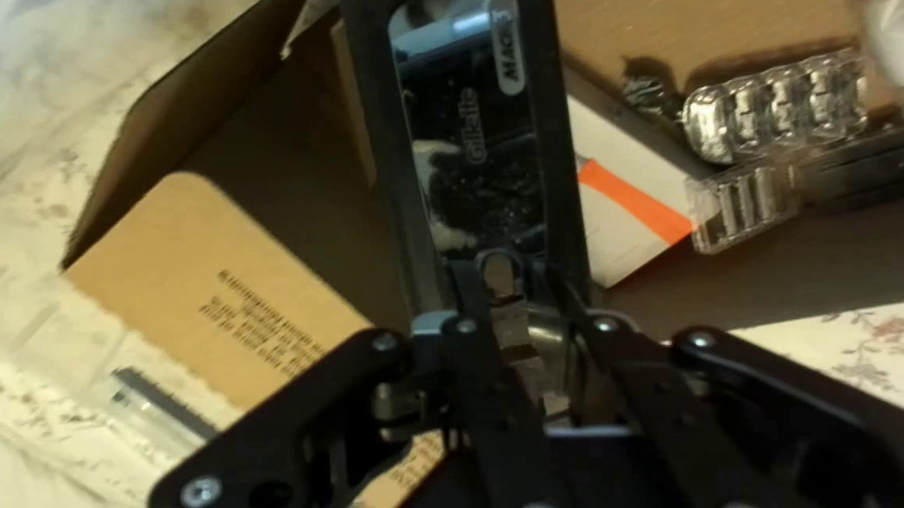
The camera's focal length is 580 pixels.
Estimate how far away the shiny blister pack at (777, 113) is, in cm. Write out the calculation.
True size ≈ 4.7 cm
Endpoints: (767, 70), (785, 148)
Size in the image = √((785 - 767)² + (148 - 70)²) = 80 px
Depth = focal length · true size / size in the image = 580 · 4.7 / 80 = 34.1 cm
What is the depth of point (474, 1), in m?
0.157
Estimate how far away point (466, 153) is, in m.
0.166
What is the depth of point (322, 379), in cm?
10.8
